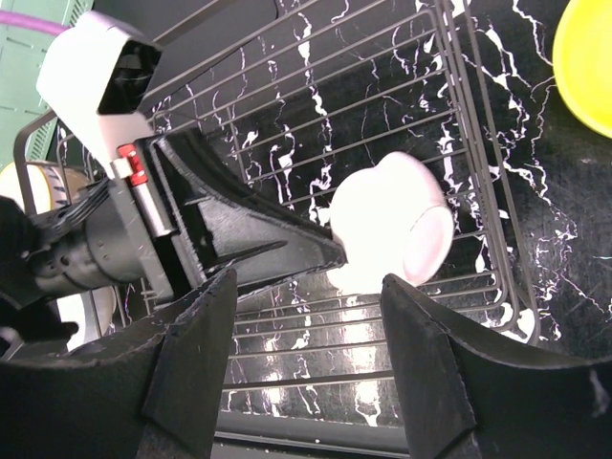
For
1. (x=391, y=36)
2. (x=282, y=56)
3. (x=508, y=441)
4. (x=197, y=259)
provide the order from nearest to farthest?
(x=508, y=441) → (x=197, y=259) → (x=391, y=36) → (x=282, y=56)

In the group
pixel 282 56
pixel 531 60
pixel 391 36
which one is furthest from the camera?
pixel 282 56

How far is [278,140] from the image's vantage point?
1.177ft

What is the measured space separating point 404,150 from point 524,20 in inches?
4.76

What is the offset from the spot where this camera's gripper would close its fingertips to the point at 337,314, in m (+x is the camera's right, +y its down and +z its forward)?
(0.027, 0.055, 0.199)

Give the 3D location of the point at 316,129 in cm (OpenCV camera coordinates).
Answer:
(0.7, -9.5, 34.1)

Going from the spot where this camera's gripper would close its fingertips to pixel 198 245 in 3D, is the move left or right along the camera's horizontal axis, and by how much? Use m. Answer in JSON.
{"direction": "left", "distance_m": 0.058}

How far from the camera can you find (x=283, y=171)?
0.36 metres

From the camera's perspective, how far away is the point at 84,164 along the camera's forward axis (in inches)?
19.23

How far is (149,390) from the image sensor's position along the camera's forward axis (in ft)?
0.24

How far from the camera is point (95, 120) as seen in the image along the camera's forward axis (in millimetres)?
179

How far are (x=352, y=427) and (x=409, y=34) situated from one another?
1.153 ft

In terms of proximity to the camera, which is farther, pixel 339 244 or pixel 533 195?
pixel 533 195

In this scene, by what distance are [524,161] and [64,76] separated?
28.9cm

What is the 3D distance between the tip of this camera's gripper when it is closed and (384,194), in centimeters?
8.6

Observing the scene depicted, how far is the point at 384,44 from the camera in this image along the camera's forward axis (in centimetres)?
30.8

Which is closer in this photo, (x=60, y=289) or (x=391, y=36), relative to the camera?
(x=60, y=289)

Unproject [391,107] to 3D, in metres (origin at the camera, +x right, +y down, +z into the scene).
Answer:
(0.068, -0.105, 0.310)

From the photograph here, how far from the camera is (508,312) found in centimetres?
28.6

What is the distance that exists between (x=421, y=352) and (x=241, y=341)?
333 mm

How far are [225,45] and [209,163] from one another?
0.727 ft

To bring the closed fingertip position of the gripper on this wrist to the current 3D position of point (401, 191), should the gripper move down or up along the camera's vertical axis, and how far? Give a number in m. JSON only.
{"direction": "up", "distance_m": 0.043}

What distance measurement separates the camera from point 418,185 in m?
0.22

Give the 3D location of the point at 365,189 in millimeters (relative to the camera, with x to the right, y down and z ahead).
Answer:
(32, -25, 214)

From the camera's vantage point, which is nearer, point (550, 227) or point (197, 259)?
point (197, 259)

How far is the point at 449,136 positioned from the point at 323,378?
24.6 centimetres

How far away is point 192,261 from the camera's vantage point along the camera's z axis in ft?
0.65
